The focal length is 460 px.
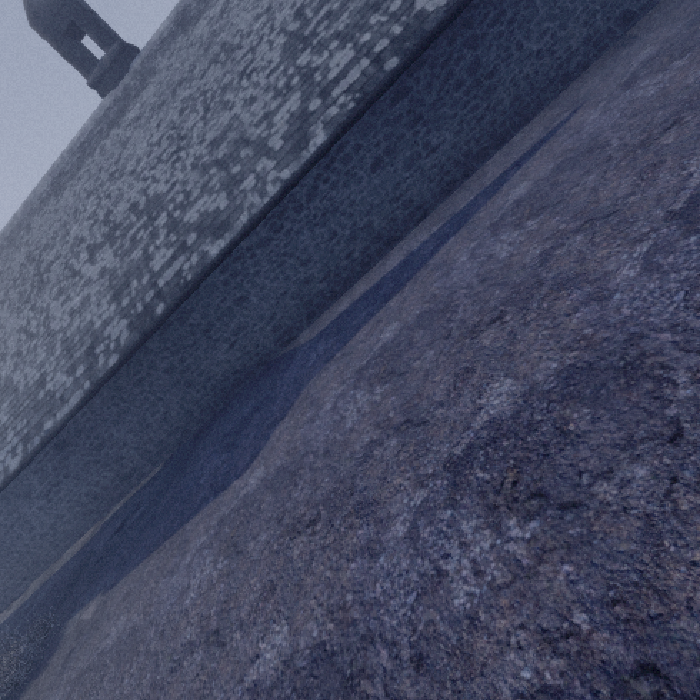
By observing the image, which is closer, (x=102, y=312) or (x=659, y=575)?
(x=659, y=575)

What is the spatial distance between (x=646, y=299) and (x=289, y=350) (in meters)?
8.75

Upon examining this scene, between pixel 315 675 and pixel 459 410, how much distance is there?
272 centimetres

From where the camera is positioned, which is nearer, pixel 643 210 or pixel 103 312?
pixel 643 210

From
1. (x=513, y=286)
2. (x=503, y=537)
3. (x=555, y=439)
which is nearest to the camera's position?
(x=503, y=537)

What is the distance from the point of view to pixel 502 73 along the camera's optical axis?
31.2ft

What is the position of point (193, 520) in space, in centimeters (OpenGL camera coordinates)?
(-288, -310, -859)

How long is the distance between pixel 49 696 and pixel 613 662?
9.36 meters

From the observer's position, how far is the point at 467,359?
18.1 feet

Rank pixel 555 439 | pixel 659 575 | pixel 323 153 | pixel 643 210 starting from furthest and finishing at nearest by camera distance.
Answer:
pixel 323 153 > pixel 643 210 > pixel 555 439 > pixel 659 575

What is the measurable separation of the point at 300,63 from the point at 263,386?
7.95 metres

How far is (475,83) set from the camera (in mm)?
9592

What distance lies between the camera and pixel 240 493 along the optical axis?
25.7 ft

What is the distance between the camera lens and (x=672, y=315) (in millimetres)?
3776

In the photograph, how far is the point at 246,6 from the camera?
12376 mm

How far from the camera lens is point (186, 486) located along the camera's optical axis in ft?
33.9

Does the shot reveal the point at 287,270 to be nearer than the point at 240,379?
Yes

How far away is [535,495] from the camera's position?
3629 mm

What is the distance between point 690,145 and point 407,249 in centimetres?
572

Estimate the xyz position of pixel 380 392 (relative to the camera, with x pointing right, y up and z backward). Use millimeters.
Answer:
(432, -582, -6596)

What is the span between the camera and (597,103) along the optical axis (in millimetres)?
7846

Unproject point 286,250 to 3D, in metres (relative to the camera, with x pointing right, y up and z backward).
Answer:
(-1.57, 2.46, -11.04)

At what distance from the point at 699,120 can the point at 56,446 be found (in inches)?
625
